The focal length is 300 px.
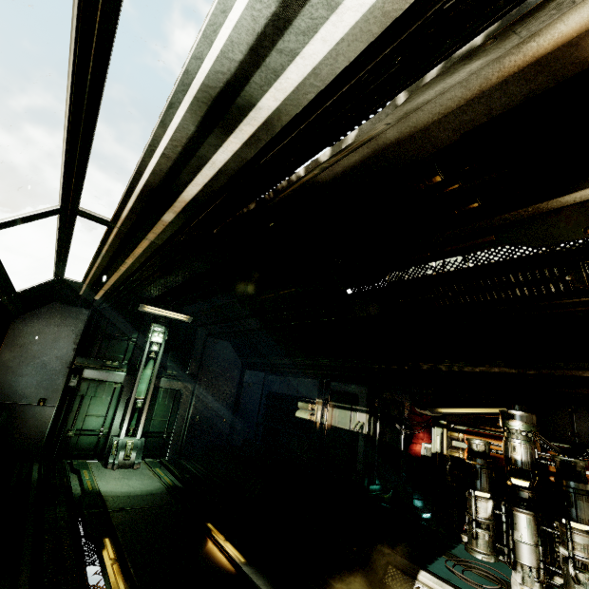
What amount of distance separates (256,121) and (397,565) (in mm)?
6153

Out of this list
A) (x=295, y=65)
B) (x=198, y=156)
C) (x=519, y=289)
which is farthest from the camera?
(x=519, y=289)

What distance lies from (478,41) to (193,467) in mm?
10885

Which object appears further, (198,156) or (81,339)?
(81,339)

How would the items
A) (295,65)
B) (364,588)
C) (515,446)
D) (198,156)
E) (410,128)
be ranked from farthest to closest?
1. (364,588)
2. (515,446)
3. (410,128)
4. (198,156)
5. (295,65)

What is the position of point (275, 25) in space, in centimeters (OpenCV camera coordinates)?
(-7, -108, 123)

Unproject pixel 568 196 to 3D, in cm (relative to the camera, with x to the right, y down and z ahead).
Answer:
(250, -90, 276)

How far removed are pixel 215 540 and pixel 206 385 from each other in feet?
19.3

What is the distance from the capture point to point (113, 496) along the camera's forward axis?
645cm

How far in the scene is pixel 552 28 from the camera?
1.63 m

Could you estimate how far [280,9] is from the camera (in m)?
1.18

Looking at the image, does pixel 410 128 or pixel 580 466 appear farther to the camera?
pixel 580 466

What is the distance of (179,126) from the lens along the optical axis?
1.82 m

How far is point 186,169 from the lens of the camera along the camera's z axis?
86.1 inches

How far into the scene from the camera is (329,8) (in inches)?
45.4

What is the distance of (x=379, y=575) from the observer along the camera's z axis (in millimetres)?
4606

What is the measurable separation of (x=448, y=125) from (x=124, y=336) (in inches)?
390

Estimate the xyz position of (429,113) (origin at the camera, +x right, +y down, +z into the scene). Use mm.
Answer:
(981, -1308, 2199)

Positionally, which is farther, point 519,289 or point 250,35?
point 519,289

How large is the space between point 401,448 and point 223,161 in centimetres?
911

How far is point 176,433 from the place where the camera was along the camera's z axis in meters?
9.92

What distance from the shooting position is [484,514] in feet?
14.1

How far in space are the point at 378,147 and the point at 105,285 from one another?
5.54 meters
